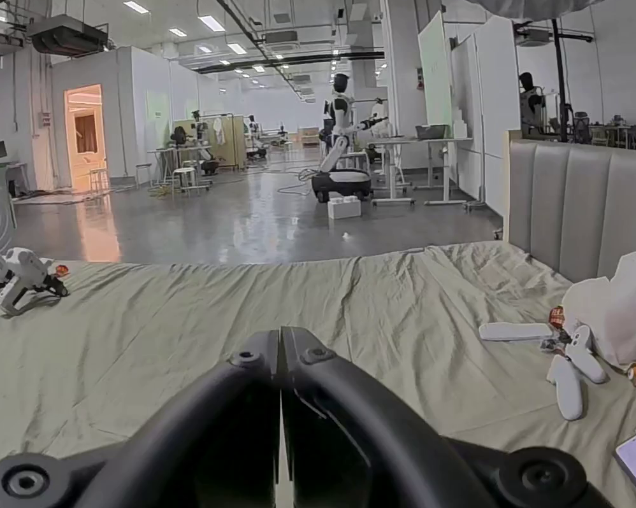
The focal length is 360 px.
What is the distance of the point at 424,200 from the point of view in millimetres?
4187

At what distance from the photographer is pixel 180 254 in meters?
2.989

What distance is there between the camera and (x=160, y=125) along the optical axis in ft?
22.536

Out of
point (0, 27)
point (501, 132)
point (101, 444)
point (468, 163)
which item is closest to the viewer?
point (101, 444)

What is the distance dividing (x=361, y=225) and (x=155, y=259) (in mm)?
1911

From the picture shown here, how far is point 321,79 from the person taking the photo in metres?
7.024

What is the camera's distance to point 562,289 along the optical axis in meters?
0.793

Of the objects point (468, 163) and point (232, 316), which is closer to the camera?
point (232, 316)

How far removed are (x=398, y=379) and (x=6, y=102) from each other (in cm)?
890.8

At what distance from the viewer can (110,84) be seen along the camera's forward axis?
6001 mm

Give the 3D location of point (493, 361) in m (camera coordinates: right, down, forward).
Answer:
(0.326, 0.213, 0.623)

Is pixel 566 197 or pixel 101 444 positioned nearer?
pixel 101 444

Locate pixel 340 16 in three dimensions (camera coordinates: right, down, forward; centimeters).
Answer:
(60.9, -524.3, 686.2)

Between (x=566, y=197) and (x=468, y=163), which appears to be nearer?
(x=566, y=197)

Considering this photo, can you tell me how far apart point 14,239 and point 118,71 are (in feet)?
17.362

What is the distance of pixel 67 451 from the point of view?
419mm

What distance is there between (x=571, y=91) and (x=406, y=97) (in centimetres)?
582.8

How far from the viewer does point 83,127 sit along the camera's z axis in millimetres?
6347

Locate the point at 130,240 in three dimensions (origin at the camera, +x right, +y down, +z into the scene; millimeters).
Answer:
(-1906, -70, 3387)

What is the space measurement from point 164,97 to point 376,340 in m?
7.873

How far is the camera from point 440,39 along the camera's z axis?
3.405 meters

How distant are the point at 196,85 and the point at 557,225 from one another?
802.8cm

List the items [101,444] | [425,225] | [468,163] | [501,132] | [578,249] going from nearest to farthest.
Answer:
[101,444]
[578,249]
[501,132]
[425,225]
[468,163]
